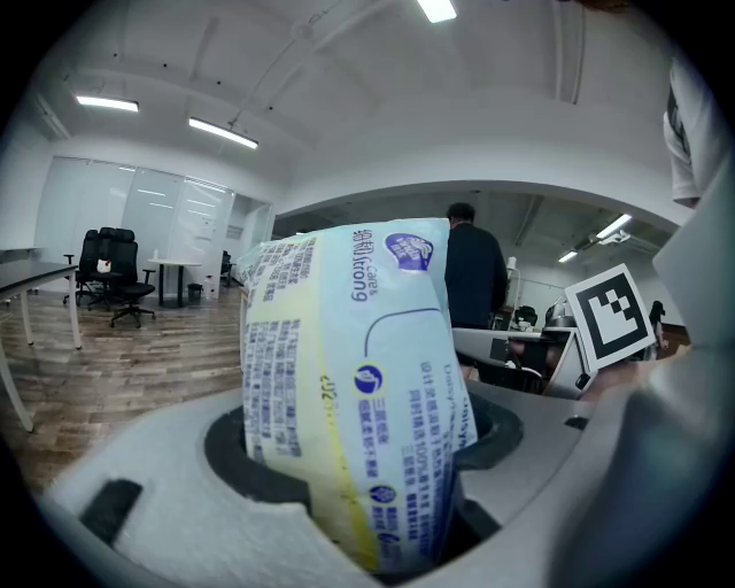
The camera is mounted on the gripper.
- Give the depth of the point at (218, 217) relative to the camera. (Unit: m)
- 2.79 meters from the camera.
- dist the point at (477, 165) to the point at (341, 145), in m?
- Somewhere around 2.40 meters.
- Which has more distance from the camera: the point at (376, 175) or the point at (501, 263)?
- The more distant is the point at (376, 175).
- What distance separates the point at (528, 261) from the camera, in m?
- I'd estimate 4.77 meters.
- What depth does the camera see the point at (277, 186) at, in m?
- 3.57 meters or so.
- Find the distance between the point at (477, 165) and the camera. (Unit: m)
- Maybe 1.32 meters.
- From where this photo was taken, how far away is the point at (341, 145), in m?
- Roughly 2.53 meters.
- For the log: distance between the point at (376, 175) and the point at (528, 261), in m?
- 6.20 meters or so.
